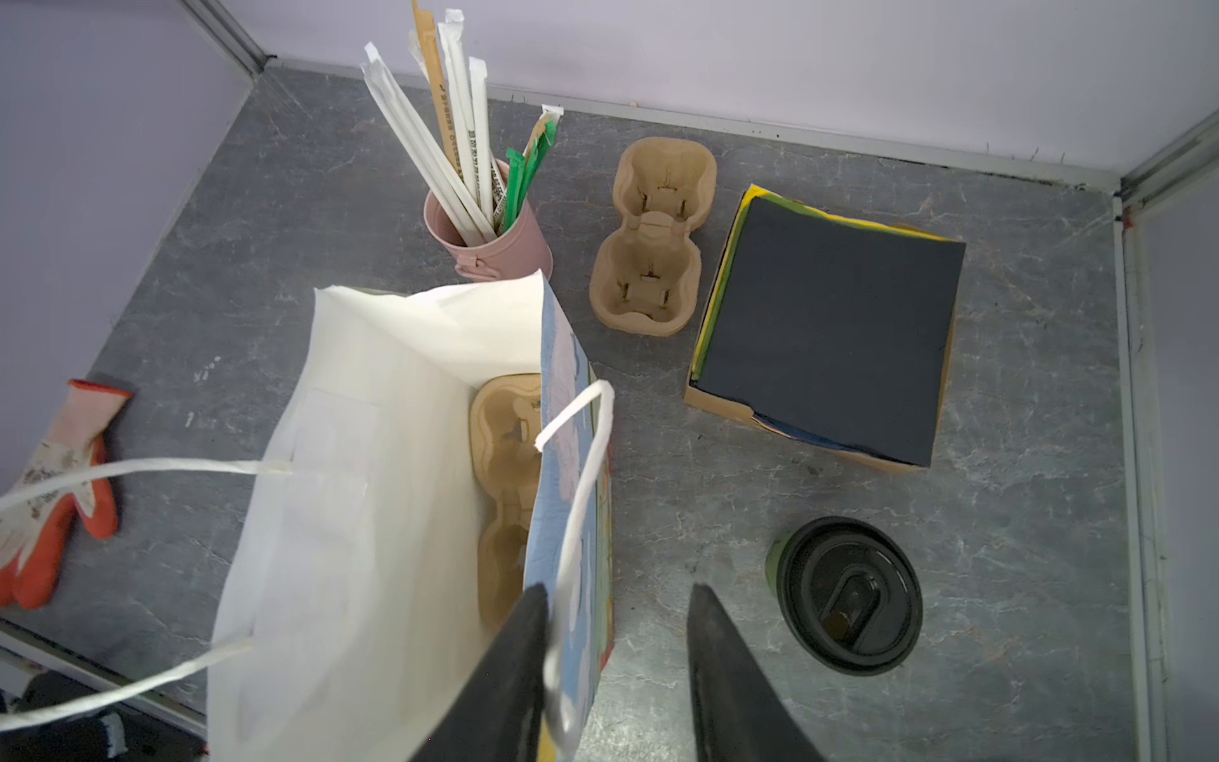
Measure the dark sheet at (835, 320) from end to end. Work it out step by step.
True span ≈ 19.5 cm
Edge pixels: (809, 433), (857, 227)
Span in pixels = √((857 − 809)² + (433 − 227)²) = 212 px
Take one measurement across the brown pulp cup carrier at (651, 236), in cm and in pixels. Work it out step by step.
True span ≈ 21.2 cm
Edge pixels: (636, 332), (668, 138)
Span in pixels = √((668 − 636)² + (332 − 138)²) = 197 px
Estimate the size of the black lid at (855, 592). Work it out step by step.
True span ≈ 8.5 cm
Edge pixels: (789, 626), (910, 565)
Span in pixels = √((910 − 789)² + (626 − 565)²) = 136 px
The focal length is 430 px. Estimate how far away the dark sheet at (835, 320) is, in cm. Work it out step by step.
Distance from the camera = focal length × true span / span in pixels = 430 × 19.5 / 212 = 39.6 cm
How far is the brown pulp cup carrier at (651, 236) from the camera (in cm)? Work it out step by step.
Distance from the camera = focal length × true span / span in pixels = 430 × 21.2 / 197 = 46.3 cm
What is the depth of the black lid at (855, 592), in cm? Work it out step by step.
Distance from the camera = focal length × true span / span in pixels = 430 × 8.5 / 136 = 26.9 cm
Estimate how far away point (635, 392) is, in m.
0.45
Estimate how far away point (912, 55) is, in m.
0.43
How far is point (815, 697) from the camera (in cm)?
36.0
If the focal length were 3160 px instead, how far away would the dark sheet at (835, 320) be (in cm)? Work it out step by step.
Distance from the camera = focal length × true span / span in pixels = 3160 × 19.5 / 212 = 290.7 cm
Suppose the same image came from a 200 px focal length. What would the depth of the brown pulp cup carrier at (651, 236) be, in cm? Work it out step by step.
Distance from the camera = focal length × true span / span in pixels = 200 × 21.2 / 197 = 21.5 cm
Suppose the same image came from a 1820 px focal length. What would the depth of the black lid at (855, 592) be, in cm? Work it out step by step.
Distance from the camera = focal length × true span / span in pixels = 1820 × 8.5 / 136 = 113.8 cm
